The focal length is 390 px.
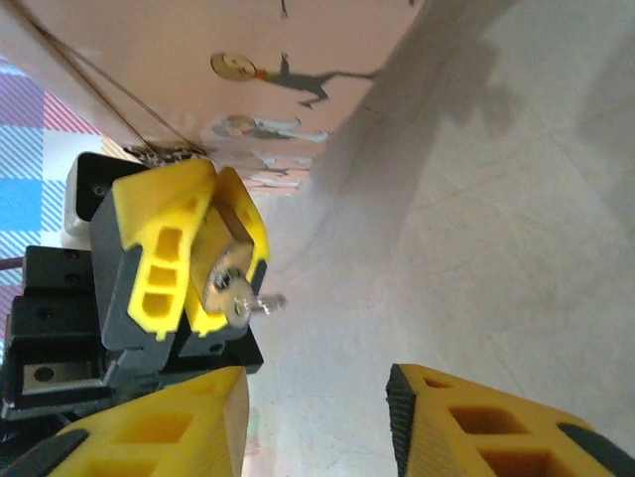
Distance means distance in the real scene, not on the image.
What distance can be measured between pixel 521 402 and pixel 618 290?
0.068 metres

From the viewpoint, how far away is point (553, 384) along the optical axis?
129 millimetres

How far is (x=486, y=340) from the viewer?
0.500 feet

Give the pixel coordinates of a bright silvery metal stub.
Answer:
(260, 303)

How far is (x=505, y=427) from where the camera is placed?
67 mm

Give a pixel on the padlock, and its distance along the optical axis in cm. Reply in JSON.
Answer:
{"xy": [226, 270], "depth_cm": 12.5}

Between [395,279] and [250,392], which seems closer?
[395,279]

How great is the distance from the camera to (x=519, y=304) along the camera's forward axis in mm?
140

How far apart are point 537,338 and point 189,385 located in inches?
4.58

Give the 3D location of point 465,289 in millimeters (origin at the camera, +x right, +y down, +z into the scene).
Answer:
(64, 21, 162)

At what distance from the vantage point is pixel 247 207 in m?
0.142

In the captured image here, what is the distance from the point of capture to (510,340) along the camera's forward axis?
0.143m

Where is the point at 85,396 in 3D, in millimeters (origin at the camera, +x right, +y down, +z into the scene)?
(-85, 58, 144)

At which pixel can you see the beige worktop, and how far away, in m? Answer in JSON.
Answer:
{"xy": [496, 199], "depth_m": 0.149}

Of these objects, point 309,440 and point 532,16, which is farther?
point 309,440

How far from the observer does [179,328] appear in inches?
6.08

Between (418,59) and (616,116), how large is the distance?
9.8cm

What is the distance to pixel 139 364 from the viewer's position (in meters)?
0.142

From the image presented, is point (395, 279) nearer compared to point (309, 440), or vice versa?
point (395, 279)

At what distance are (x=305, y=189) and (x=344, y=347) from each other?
12.3 centimetres
